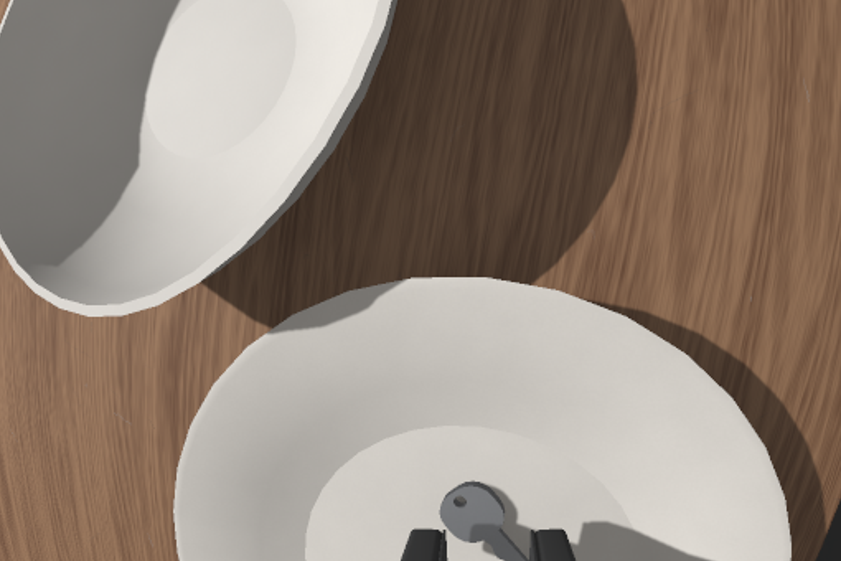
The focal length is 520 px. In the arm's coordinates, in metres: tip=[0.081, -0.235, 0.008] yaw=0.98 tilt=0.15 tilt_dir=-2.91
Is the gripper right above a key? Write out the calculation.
Key: at (482, 523)
Spot straight below the gripper: (492, 527)
Error right in the picture ≈ -0.003 m
Error up in the picture ≈ 0.001 m
Picture right, in the arm's axes = (cos(yaw), sin(yaw)) = (cos(0.98), sin(0.98)) = (0.557, 0.830)
Picture up, in the arm's axes = (-sin(yaw), cos(yaw)) = (-0.830, 0.557)
Move = error right * picture right + error up * picture up = -0.003 * (0.557, 0.830) + 0.001 * (-0.830, 0.557) = (-0.003, -0.002) m
Target = tip + move = (0.081, -0.235) + (-0.003, -0.002) = (0.078, -0.237) m
Distance to move = sqrt((-0.003)^2 + (-0.002)^2) = 0.004 m
Lined up (within 0.02 m)? 0.004 < 0.02, so yes
